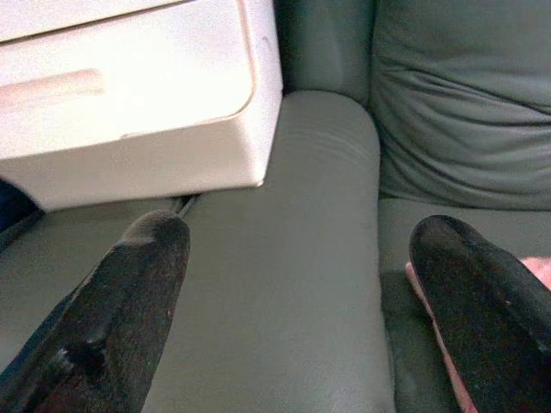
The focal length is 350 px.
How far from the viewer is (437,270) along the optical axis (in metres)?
0.088

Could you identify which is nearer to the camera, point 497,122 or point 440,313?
point 440,313

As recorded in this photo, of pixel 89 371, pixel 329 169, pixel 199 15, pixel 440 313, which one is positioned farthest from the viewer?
pixel 329 169

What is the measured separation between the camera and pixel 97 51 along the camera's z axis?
25.2 cm

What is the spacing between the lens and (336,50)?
615 mm

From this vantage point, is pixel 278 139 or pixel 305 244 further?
pixel 278 139

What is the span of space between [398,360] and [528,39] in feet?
1.565

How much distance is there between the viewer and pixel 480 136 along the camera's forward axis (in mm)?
537

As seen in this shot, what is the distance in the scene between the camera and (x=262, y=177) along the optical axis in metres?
0.402

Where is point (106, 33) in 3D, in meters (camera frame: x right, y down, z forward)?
(-0.123, -0.126, 0.246)

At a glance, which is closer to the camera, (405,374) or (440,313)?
(440,313)

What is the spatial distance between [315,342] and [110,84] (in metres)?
0.255

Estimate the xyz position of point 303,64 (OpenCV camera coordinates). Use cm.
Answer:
(4.7, -26.9, 63.9)

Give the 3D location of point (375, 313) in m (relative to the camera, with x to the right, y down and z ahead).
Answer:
(0.096, 0.103, 0.340)

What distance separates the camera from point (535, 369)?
5.7 centimetres

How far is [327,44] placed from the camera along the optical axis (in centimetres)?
61.3

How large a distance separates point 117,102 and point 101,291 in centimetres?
24.9

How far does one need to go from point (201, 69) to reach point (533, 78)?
19.95 inches

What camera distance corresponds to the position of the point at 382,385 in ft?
0.936

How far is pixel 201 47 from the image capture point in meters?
0.249

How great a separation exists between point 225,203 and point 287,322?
0.521ft

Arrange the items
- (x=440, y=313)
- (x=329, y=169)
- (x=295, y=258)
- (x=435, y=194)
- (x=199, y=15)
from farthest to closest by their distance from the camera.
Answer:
(x=435, y=194), (x=329, y=169), (x=295, y=258), (x=199, y=15), (x=440, y=313)

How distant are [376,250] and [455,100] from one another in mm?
301
